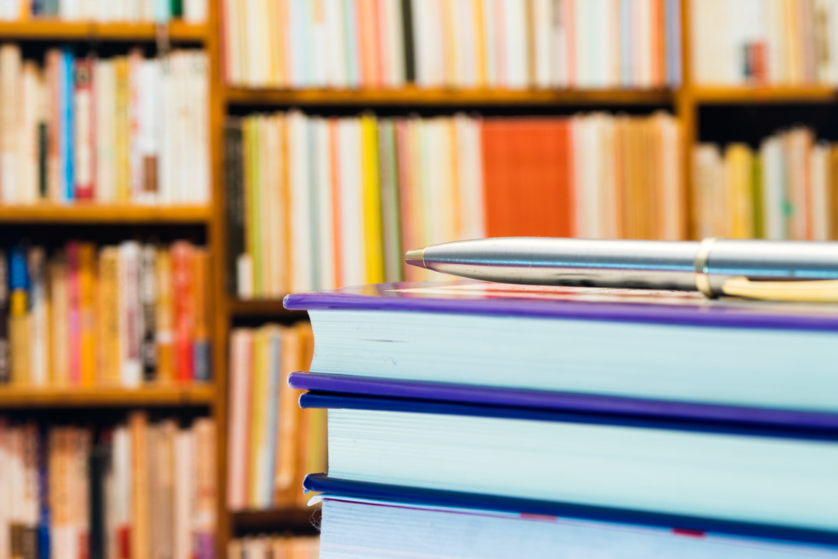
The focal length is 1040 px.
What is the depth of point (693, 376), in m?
0.560
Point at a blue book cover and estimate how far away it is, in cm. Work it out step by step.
Location: (67, 123)
Opposite edges: (67, 46), (67, 198)
Apparent span = 198 - 46 = 152 px
Real span ≈ 18.3 cm
Depth = focal length · real span / apparent span = 1040 · 18.3 / 152 = 125.2 cm
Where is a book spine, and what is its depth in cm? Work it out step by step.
Location: (234, 200)
Opposite edges: (234, 117), (235, 293)
Apparent span = √((235 - 234)² + (293 - 117)²) = 176 px
Real span ≈ 20.9 cm
Depth = focal length · real span / apparent span = 1040 · 20.9 / 176 = 123.5 cm
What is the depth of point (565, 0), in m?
1.269
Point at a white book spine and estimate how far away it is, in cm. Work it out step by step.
Location: (299, 202)
Opposite edges: (297, 112), (302, 290)
Apparent span = √((302 - 297)² + (290 - 112)²) = 178 px
Real span ≈ 21.3 cm
Depth = focal length · real span / apparent span = 1040 · 21.3 / 178 = 124.4 cm
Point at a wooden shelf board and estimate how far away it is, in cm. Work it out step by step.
Location: (445, 97)
Opposite edges: (225, 93), (670, 97)
Apparent span = √((670 - 225)² + (97 - 93)²) = 445 px
Real span ≈ 54.9 cm
Depth = focal length · real span / apparent span = 1040 · 54.9 / 445 = 128.3 cm
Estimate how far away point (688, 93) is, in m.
1.275
